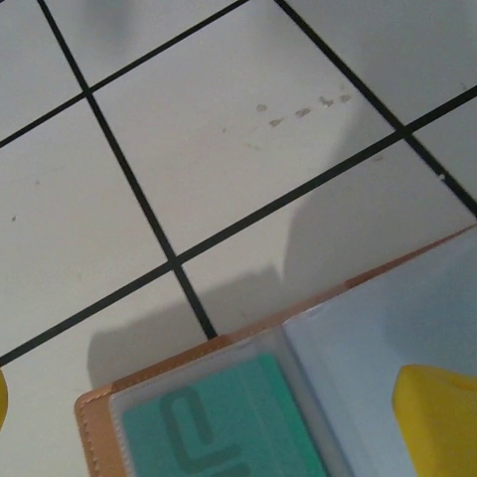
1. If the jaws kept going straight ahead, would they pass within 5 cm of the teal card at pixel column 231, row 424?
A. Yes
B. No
A.
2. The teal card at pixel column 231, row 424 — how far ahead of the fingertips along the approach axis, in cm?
1.4 cm
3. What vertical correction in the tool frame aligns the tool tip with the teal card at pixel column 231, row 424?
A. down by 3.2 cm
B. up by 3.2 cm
A.
